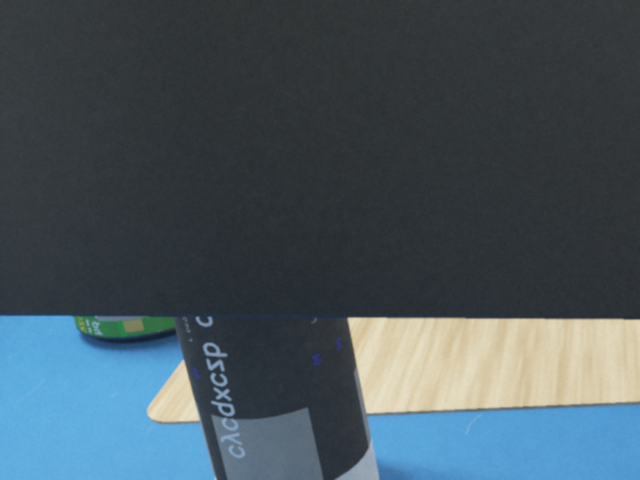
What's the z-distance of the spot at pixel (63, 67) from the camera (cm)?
approx. 19.0 centimeters
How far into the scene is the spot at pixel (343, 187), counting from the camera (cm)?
approx. 17.7 centimeters
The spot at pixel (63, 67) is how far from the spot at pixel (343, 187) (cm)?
approx. 5.5 centimeters
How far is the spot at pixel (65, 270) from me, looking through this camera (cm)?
approx. 20.8 centimeters
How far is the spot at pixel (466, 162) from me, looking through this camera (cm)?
approx. 16.6 centimeters
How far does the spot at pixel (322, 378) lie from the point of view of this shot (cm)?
approx. 28.5 centimeters
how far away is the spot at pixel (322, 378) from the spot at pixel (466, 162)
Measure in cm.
approx. 13.0 centimeters
